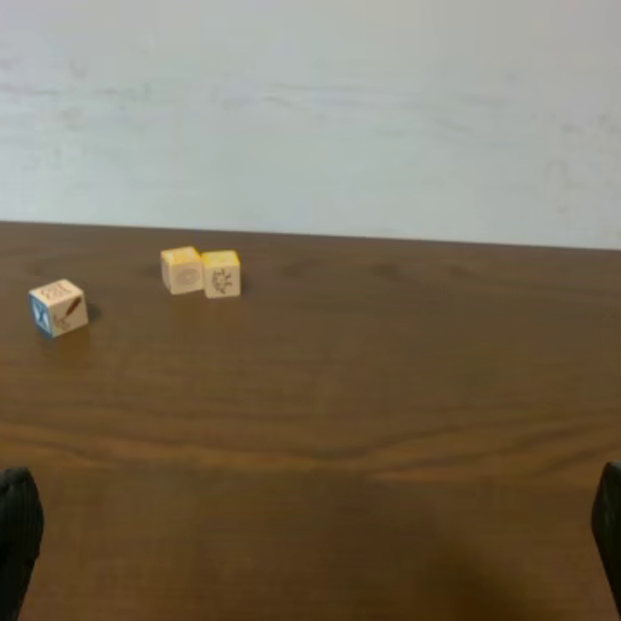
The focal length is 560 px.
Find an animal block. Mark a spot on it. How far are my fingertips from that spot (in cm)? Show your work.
Where the fingertips would meet: at (304, 513), depth ≈ 9.5 cm
Animal block: at (59, 309), depth ≈ 41.2 cm
Ahead = object depth − fingertip depth = 41.2 − 9.5 = 31.7 cm
Right of the fingertips ≈ -18.1 cm
Down from the fingertips ≈ -3.4 cm
Distance = √(ahead² + right² + down²) = √(31.7² + (-18.1)² + (-3.4)²) = 36.7 cm
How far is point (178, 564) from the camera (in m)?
0.27
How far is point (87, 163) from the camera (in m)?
0.57
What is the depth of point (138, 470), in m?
0.31
